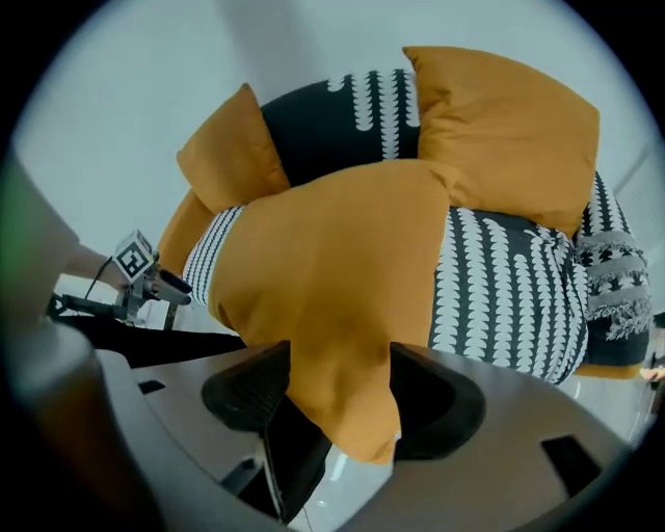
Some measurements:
the spot at 461,263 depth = 274 millimetres
distance from camera to the spot at 367,129 = 349 millimetres
sensor-to-spot at 220,139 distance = 345 millimetres
distance to the spot at 222,190 minus distance to the spot at 468,322 = 293 millimetres
